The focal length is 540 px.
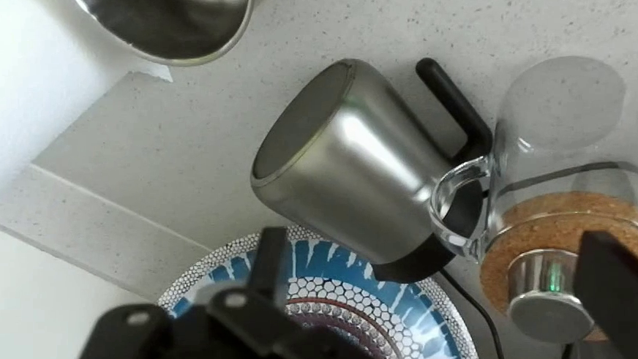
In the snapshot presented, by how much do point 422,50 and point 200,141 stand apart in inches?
11.40

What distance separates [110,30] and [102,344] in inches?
15.56

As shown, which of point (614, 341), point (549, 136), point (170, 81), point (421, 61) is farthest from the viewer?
point (170, 81)

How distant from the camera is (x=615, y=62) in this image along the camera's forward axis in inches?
17.01

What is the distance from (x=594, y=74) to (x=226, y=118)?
365 millimetres

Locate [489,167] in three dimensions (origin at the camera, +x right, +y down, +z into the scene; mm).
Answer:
(138, -10, 432)

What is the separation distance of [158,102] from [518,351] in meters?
0.553

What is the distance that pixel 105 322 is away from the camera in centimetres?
10.5

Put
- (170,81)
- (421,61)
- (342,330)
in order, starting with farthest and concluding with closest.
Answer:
1. (342,330)
2. (170,81)
3. (421,61)

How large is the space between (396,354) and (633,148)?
0.375 metres

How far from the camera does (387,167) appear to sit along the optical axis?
1.408 feet

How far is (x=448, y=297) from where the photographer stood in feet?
2.230

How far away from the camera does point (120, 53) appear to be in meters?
0.497

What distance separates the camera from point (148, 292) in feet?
2.330

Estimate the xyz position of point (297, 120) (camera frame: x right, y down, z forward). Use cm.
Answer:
(-1.9, -5.1, 46.6)

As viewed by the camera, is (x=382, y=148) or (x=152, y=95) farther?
(x=152, y=95)

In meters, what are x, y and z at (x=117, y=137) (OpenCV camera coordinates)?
(-0.251, -0.052, 0.674)

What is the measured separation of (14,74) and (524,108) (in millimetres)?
395

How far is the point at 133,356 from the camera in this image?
3.72 inches

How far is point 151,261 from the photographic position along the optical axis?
73.7 cm

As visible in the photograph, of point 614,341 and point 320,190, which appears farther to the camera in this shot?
point 320,190

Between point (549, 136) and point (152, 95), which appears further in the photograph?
point (152, 95)

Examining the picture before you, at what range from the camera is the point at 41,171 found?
2.507 ft
